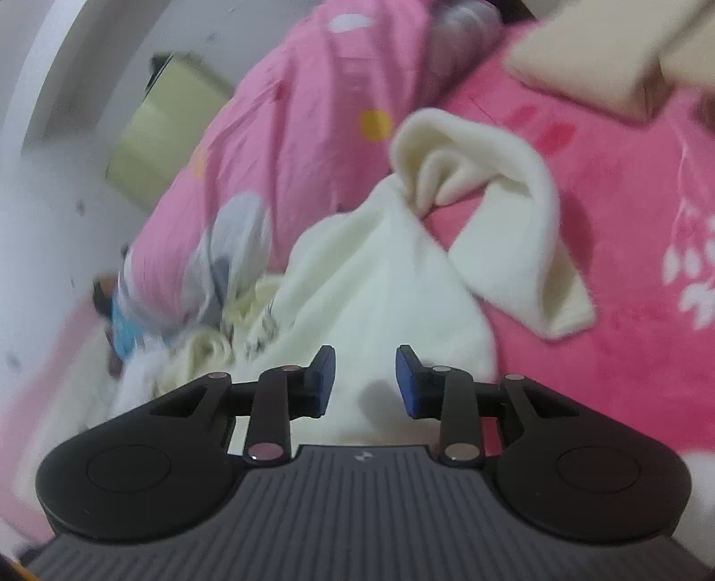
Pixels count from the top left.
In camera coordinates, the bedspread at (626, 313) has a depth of 4.9 in.
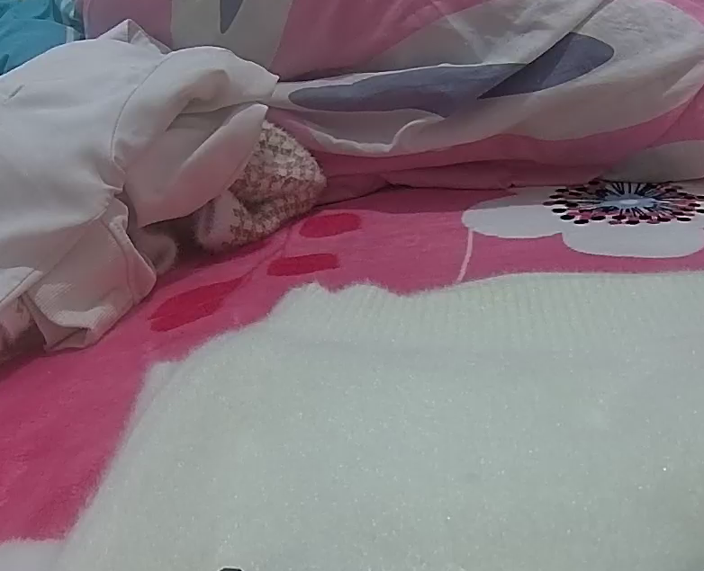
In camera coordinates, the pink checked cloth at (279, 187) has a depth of 20.1 in.
